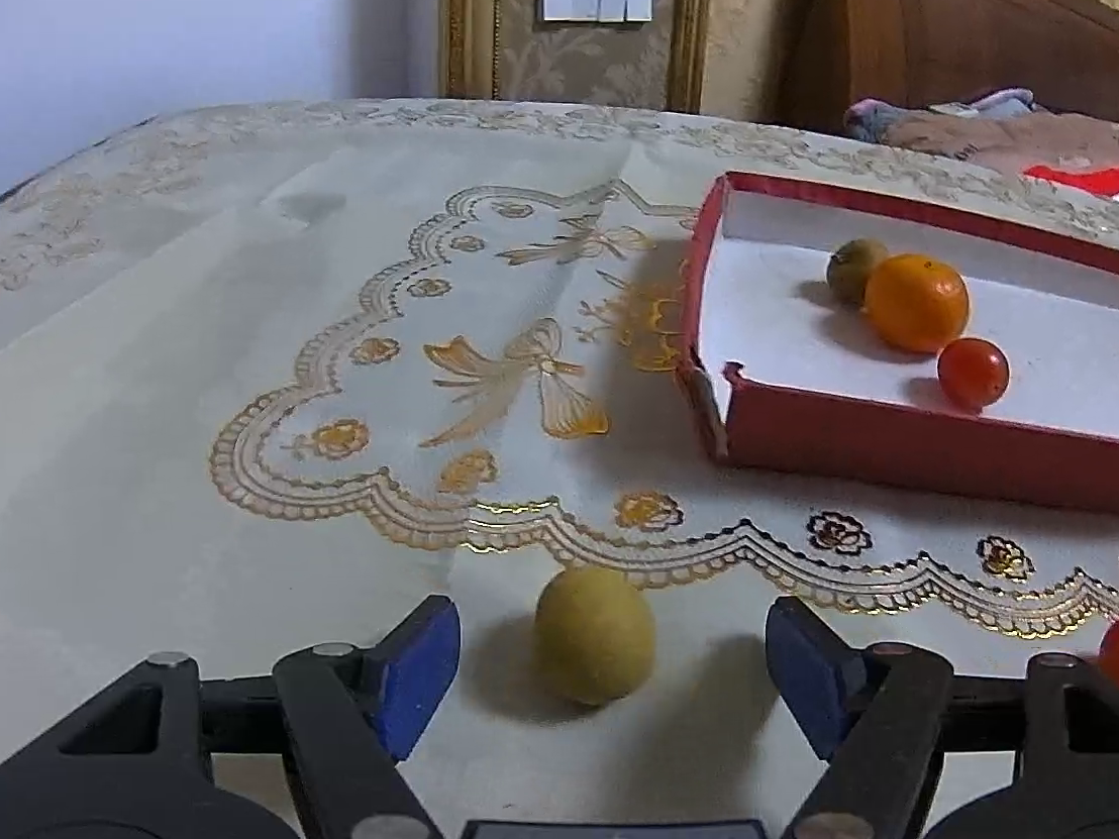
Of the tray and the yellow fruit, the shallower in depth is the yellow fruit.
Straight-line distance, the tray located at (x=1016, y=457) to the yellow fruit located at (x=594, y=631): 14 centimetres.
